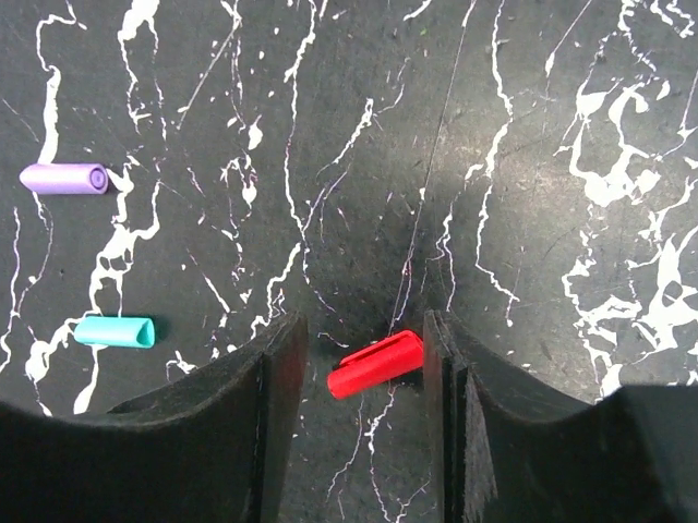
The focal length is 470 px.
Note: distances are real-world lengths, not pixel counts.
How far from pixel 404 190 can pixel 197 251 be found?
0.089 meters

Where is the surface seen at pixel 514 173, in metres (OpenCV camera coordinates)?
(0.060, -0.032, 0.167)

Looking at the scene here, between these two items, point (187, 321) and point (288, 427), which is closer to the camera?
point (288, 427)

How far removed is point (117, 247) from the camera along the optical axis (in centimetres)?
20.9

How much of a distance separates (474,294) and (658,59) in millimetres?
102

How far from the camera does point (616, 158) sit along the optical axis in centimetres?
15.7

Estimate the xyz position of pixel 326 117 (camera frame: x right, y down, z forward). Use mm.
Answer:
(-8, -54, 180)

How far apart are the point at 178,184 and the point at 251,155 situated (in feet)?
0.111

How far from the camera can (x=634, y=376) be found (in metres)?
0.165

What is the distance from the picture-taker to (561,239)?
165 mm

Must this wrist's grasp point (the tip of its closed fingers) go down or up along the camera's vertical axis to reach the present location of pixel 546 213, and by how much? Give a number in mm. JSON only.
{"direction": "up", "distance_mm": 36}

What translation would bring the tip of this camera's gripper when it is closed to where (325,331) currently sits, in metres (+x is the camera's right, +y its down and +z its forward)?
(-0.014, 0.010, 0.043)

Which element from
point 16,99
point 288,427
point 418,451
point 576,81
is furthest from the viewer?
point 16,99

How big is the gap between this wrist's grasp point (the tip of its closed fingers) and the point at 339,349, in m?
0.046

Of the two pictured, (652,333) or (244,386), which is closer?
(244,386)

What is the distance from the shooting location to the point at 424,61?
0.555ft

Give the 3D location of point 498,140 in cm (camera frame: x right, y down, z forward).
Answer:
(5.4, -4.4, 16.6)

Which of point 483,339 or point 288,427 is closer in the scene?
point 288,427

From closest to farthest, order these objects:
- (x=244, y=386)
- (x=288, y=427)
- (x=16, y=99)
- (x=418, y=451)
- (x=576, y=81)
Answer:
1. (x=244, y=386)
2. (x=288, y=427)
3. (x=576, y=81)
4. (x=418, y=451)
5. (x=16, y=99)

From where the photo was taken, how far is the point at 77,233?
213 millimetres

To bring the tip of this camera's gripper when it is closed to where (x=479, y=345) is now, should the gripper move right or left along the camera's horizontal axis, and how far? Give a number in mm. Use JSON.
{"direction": "right", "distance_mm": 25}

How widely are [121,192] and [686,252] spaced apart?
22.0 cm

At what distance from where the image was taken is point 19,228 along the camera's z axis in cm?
22.0

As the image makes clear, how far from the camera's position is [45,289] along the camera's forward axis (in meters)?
0.221

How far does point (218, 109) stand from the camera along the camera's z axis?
0.190 m

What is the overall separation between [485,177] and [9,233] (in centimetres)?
20.7

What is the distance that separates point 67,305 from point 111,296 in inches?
0.92
